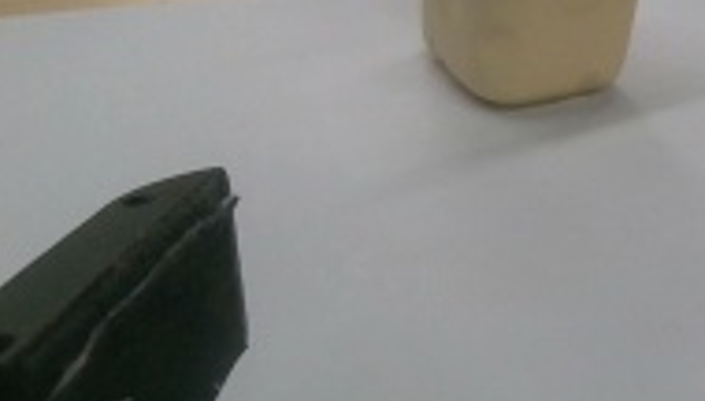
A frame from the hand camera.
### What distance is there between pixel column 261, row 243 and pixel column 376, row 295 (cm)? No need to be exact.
5 centimeters

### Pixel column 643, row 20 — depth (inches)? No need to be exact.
17 inches

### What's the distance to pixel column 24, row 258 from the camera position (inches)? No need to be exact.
11 inches

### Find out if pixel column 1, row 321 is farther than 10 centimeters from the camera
no

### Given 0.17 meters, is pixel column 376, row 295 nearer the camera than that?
no

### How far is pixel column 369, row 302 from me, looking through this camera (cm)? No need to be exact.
26 centimeters

